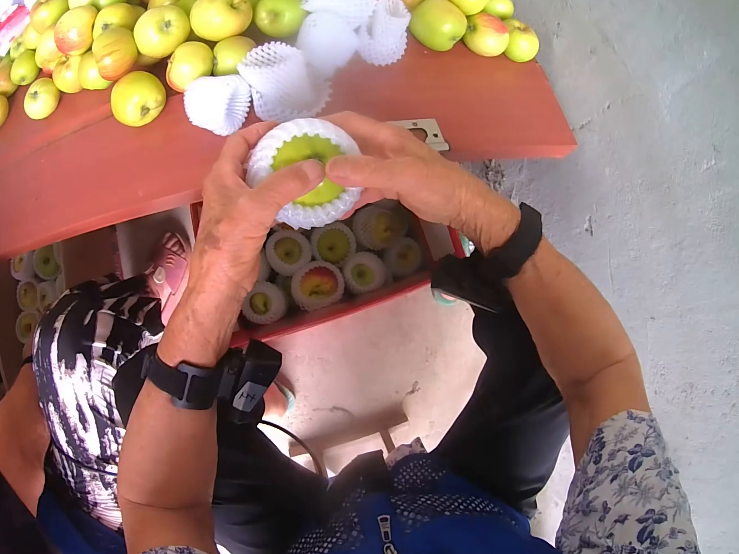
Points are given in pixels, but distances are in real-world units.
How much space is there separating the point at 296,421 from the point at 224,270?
60.8 cm

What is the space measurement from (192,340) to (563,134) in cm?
49.6

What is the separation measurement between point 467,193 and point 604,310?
0.16 m

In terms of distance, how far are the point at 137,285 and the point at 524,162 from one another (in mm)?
690

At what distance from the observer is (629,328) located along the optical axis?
38.1 cm

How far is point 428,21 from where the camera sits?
0.33 meters

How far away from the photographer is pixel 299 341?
728 mm

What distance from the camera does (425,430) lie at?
0.72 meters

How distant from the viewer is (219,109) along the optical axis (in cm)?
28.3

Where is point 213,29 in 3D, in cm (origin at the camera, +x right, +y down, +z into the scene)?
(-16.5, -26.9, 26.9)

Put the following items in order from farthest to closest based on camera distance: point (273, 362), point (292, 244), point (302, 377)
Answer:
point (302, 377), point (292, 244), point (273, 362)

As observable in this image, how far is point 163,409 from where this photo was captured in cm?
19.9

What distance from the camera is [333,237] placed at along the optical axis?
0.63 metres

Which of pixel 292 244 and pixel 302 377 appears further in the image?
pixel 302 377

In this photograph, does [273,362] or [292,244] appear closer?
[273,362]

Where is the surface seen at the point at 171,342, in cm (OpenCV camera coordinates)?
(-13.2, 4.5, 20.0)

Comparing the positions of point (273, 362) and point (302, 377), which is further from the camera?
point (302, 377)

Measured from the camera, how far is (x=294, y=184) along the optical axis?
0.21 meters

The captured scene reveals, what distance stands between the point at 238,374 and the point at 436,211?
7.55 inches

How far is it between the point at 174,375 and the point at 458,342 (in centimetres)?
68.4

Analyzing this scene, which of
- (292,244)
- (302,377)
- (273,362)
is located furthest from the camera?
(302,377)

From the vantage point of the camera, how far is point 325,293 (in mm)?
605

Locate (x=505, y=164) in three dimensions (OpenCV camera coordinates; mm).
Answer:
(279, -225, 628)
